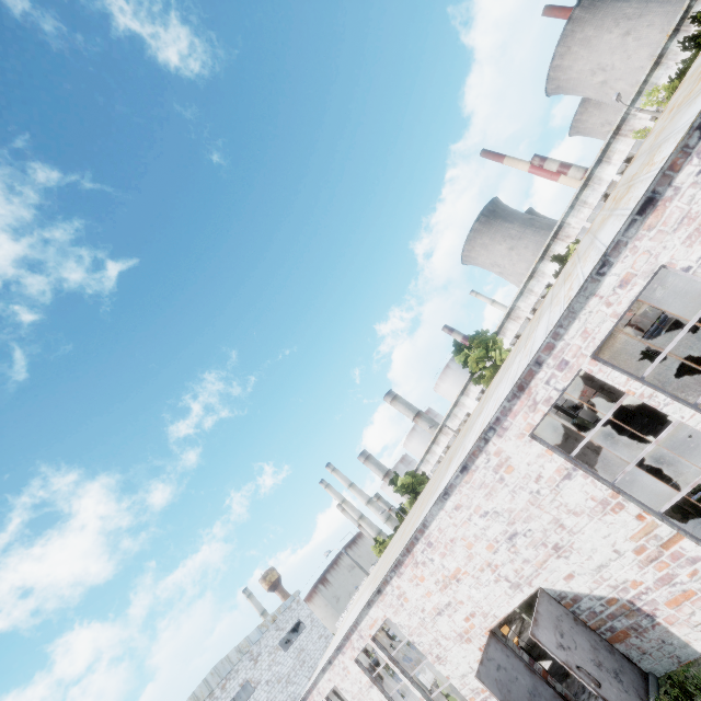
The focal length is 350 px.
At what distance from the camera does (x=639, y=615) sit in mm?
6703

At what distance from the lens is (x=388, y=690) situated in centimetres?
1263

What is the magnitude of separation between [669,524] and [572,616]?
3.06 meters

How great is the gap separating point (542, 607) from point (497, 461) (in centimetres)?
314

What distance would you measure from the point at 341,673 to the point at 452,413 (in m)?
35.2

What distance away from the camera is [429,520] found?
30.0 ft

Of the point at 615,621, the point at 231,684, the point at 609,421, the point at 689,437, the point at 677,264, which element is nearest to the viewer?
the point at 677,264

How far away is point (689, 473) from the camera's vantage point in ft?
22.2

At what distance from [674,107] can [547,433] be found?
7.72 m

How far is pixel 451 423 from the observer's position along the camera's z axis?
46.3 meters

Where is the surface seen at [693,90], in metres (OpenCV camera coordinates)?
(5.80, -4.39, 5.92)

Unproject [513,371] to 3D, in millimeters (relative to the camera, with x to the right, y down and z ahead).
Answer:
(3789, 497, 8164)

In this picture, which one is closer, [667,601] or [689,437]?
[667,601]

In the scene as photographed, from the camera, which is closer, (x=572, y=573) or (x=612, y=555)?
(x=612, y=555)

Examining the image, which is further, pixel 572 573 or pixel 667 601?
pixel 572 573

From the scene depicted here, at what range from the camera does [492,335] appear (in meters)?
23.6

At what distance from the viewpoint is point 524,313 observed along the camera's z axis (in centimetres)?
3772

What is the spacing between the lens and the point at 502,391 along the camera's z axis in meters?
8.04

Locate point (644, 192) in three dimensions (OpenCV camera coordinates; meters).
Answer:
(4.16, -2.24, 4.96)

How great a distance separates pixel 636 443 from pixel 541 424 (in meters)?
7.01

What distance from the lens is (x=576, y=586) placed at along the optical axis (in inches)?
287

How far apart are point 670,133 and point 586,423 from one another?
14480 mm

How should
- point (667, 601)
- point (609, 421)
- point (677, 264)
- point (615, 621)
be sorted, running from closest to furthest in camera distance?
1. point (677, 264)
2. point (667, 601)
3. point (615, 621)
4. point (609, 421)
